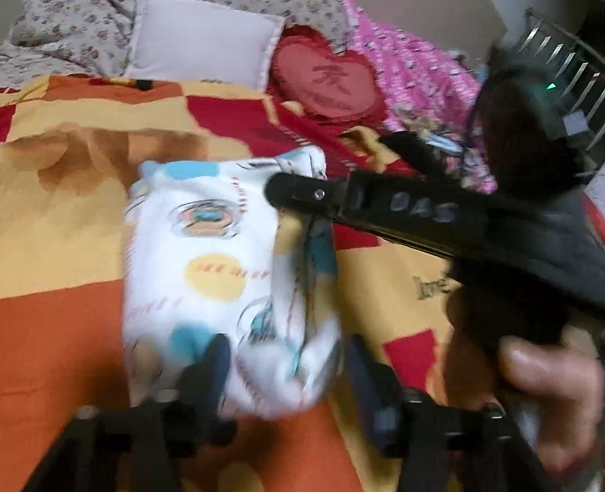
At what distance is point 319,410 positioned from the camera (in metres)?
0.181

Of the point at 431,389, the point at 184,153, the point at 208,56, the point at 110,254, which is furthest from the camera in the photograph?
the point at 208,56

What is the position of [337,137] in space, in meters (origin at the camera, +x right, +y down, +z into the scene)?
(0.097, -0.300, 0.740)

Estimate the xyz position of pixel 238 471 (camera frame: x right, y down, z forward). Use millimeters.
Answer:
(-38, 137, 129)

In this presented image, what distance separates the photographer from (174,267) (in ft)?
0.439

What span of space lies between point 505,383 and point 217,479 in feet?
0.533

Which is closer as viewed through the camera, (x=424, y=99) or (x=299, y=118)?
(x=299, y=118)

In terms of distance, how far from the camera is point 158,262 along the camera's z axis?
0.439ft

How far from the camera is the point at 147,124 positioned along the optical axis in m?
0.286

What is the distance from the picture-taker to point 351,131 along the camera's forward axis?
72.2 cm

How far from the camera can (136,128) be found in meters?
0.273

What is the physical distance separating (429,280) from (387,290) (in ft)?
0.220

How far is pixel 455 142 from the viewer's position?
0.782 m

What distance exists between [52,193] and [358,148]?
69.2 centimetres

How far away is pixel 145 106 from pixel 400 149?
61.2cm

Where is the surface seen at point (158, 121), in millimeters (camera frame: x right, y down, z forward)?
(-176, -159, 297)

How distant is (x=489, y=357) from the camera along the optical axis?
9.1 centimetres

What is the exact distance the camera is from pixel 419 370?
0.248 meters

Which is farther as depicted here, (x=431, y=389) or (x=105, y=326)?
(x=431, y=389)

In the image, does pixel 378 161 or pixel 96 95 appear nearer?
pixel 96 95

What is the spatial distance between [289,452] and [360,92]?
884 millimetres

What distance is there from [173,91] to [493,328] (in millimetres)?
435

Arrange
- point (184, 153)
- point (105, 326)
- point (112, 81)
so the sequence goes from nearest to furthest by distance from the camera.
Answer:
1. point (105, 326)
2. point (184, 153)
3. point (112, 81)
